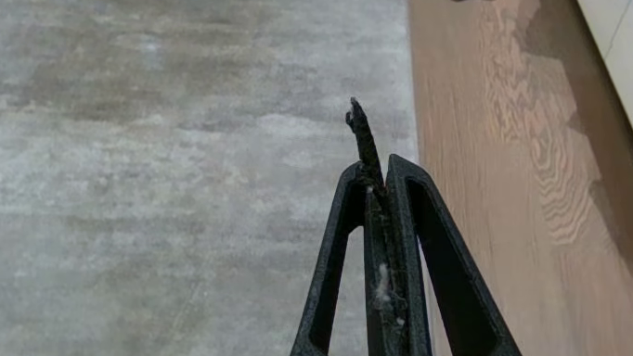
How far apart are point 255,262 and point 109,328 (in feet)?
0.938

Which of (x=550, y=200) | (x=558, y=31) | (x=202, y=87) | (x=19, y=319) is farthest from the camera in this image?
(x=558, y=31)

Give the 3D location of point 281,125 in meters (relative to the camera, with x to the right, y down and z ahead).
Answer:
(-0.079, -0.120, 1.431)

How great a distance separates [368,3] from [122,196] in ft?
3.075

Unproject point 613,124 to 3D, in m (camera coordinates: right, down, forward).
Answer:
(0.728, -0.129, 1.464)

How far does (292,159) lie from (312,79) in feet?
0.939

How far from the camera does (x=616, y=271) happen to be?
46.02 inches

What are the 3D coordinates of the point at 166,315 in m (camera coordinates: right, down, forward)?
(-0.268, 0.250, 1.089)

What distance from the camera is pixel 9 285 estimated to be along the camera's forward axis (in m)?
1.126

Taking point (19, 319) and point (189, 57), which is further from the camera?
point (189, 57)

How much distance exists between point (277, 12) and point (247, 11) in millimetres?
86

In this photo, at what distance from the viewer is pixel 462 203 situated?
127.9 centimetres

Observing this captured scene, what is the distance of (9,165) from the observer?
1329 mm

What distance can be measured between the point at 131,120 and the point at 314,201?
49.3 cm

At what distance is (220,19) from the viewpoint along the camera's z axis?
1714 millimetres

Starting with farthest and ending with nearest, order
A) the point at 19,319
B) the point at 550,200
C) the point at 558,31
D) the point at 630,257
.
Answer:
the point at 558,31, the point at 550,200, the point at 630,257, the point at 19,319

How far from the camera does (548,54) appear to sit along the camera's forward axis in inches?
65.16

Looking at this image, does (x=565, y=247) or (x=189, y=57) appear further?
(x=189, y=57)

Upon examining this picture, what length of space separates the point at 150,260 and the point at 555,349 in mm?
766

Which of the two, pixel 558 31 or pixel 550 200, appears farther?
pixel 558 31

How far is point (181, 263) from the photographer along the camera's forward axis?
45.84 inches

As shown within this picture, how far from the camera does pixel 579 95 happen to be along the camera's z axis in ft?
5.051

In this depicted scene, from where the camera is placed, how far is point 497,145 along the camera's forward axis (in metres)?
1.409
